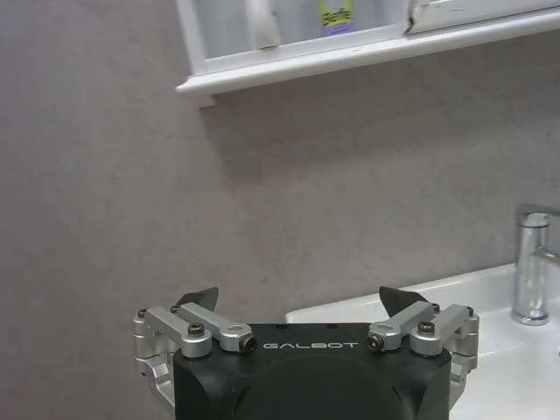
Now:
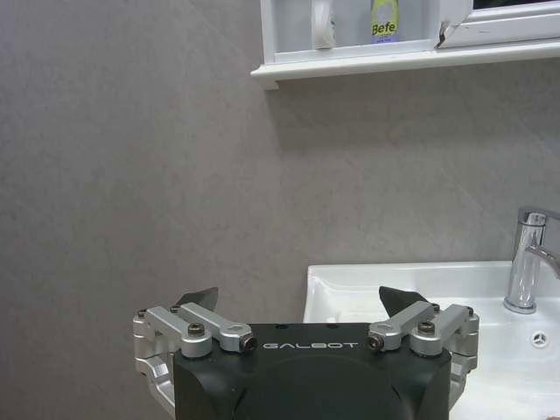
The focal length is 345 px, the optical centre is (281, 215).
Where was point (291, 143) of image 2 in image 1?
[242, 168]
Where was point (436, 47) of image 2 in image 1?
[405, 33]
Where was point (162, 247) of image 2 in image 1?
[95, 322]
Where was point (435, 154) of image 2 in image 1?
[411, 159]
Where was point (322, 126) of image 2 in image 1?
[276, 143]
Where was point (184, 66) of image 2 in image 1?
[87, 89]
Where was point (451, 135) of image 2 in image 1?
[425, 135]
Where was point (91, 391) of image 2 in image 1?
out of view
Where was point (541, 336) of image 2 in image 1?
out of view
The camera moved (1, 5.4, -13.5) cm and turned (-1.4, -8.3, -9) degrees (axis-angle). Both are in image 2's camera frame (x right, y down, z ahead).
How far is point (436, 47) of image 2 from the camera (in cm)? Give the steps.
In image 1: (405, 33)
Lens distortion: small
With the camera's turn undone = (405, 33) rotated by (1.4, 8.3, 9) degrees = (498, 36)
Disparity in x = 498 - 436 = 62 px
Pixels from centre = 498 - 281 = 217 px
Depth = (focal length * move right - pixels from centre * move ahead) / disparity = (345 * 1 - 217 * (-13.5)) / 62 = (345 - (-2929.5)) / 62 = 3274.5 / 62 = 52.8 cm
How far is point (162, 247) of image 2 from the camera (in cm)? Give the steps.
In image 1: (95, 322)
Lens distortion: small
With the camera's turn undone = (95, 322) rotated by (1.4, 8.3, 9) degrees = (144, 282)
Disparity in y = 282 - 247 = 35 px
Pixels from centre = 282 - 215 = 67 px
Depth = (focal length * move down - pixels from centre * move ahead) / disparity = (345 * 5.4 - 67 * (-13.5)) / 35 = (1863 - (-904.5)) / 35 = 2767.5 / 35 = 79.1 cm
